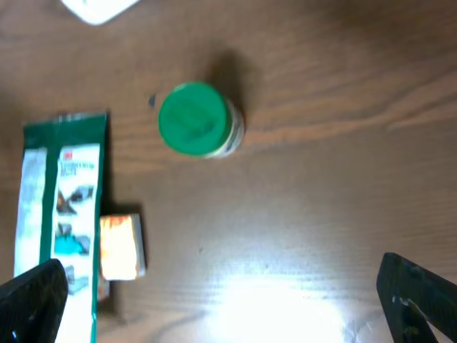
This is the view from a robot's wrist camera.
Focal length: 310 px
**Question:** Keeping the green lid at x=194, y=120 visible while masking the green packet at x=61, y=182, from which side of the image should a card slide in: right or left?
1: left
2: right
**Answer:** 1

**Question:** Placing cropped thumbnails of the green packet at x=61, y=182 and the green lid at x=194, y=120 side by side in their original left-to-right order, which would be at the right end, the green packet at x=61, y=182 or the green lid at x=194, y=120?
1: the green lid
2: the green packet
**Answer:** 1

